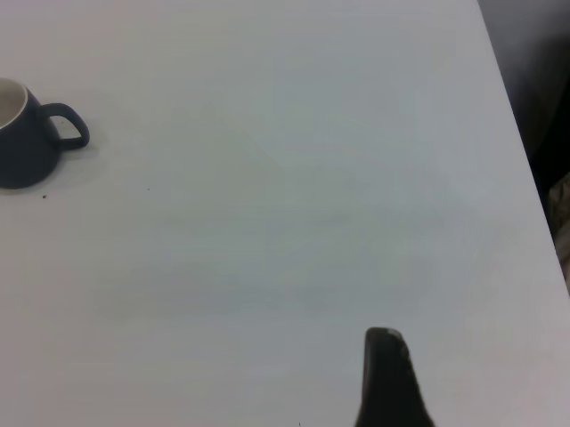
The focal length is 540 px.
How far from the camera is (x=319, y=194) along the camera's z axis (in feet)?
1.863

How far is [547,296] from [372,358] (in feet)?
1.498

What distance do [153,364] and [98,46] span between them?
42.7 centimetres

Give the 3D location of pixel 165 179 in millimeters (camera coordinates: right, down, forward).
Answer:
(-123, -42, 582)

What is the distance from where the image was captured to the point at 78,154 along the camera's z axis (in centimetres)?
60.3

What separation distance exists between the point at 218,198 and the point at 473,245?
0.260m

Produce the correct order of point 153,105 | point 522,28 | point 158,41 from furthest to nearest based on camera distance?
point 522,28
point 158,41
point 153,105

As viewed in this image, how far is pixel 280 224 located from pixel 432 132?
20.8 cm

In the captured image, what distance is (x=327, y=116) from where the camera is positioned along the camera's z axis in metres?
0.625

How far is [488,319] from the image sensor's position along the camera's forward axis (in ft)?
1.613

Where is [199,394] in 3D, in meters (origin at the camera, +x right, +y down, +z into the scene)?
(-0.068, 0.150, 0.461)

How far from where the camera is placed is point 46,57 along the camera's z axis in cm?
68.6

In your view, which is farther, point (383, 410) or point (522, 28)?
point (522, 28)

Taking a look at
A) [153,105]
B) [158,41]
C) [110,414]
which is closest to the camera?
[110,414]

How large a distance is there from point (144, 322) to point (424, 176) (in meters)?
0.320

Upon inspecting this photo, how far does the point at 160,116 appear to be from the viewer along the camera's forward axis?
2.065 feet

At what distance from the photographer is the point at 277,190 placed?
57.1 centimetres

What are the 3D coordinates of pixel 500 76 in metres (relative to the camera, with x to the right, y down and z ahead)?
(0.263, -0.170, 0.653)

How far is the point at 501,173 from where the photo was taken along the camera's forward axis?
1.891 feet

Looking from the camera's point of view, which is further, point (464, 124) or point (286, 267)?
point (464, 124)

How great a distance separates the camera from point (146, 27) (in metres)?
0.713

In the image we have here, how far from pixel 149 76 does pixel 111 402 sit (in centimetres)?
38.9

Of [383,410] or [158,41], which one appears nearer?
[383,410]
